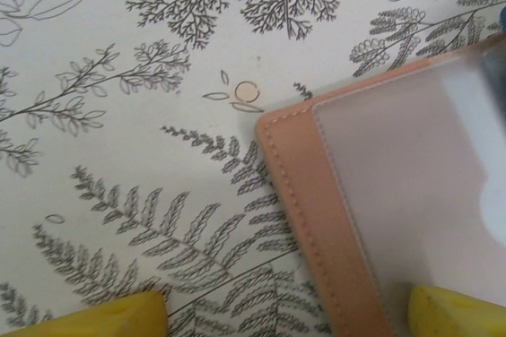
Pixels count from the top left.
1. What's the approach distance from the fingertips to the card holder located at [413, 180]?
around 2.8 centimetres
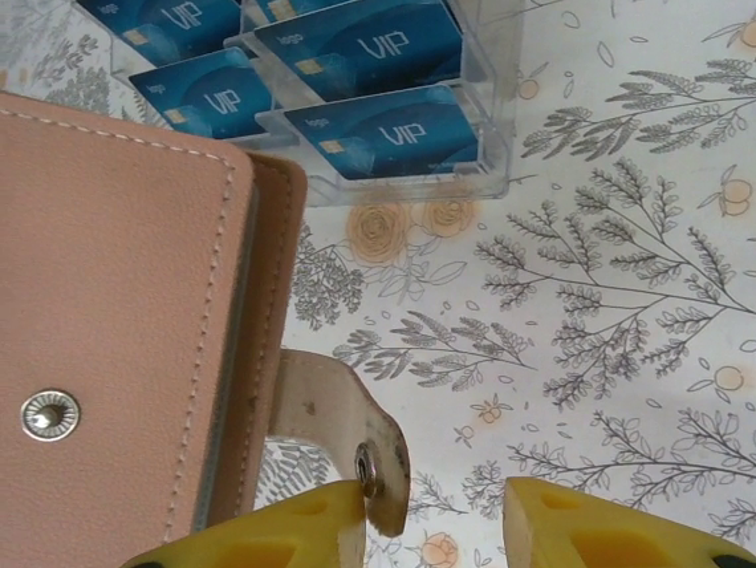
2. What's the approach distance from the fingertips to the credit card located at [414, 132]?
around 16.7 centimetres
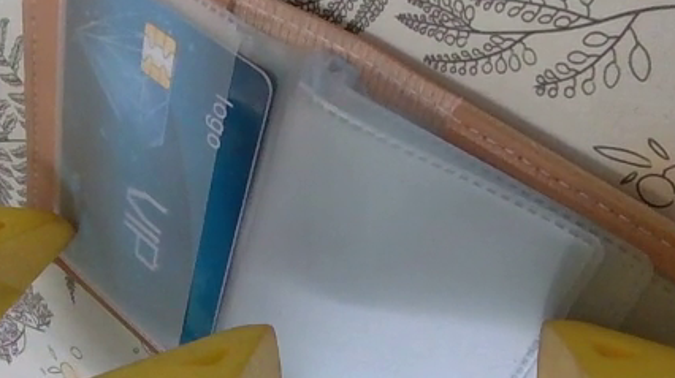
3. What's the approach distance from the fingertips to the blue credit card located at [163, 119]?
around 4.2 centimetres
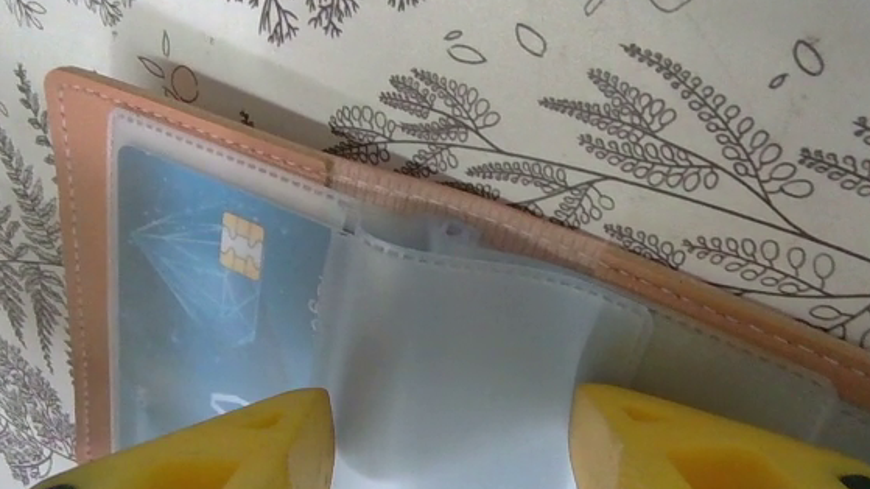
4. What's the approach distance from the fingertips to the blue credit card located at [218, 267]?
around 2.2 centimetres
